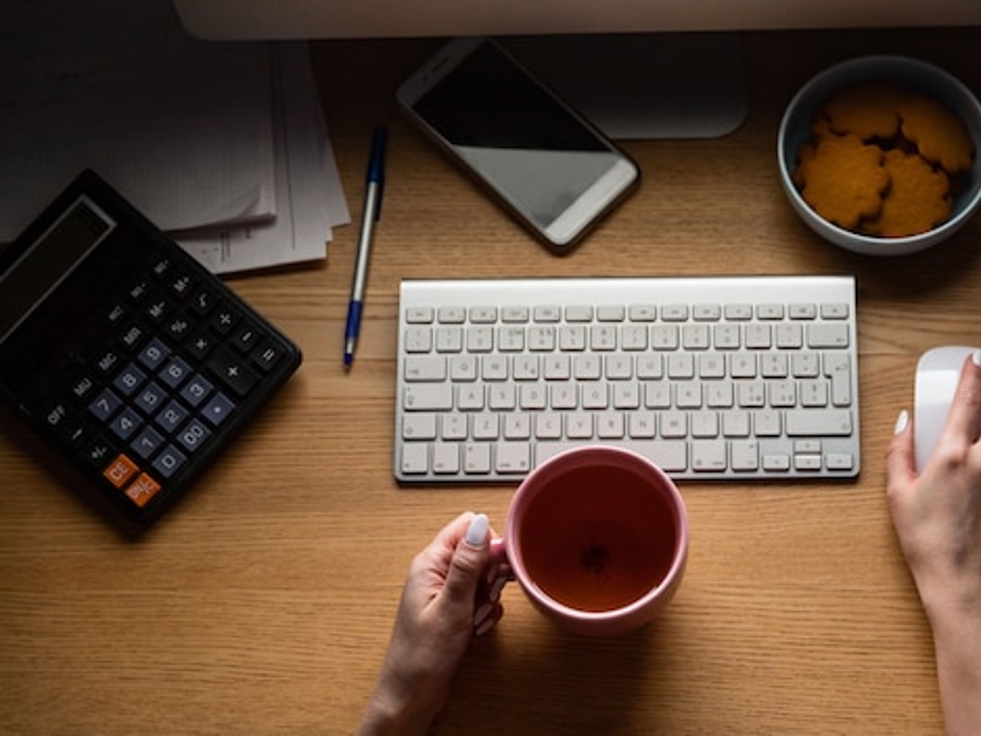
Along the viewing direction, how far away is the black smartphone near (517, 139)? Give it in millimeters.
1094

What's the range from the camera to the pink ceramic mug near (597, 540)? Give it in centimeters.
99.2

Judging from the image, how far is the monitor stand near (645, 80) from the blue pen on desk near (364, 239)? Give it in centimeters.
19.6

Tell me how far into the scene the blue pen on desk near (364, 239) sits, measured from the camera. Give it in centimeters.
108.2

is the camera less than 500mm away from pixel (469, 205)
no

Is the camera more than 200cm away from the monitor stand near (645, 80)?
no

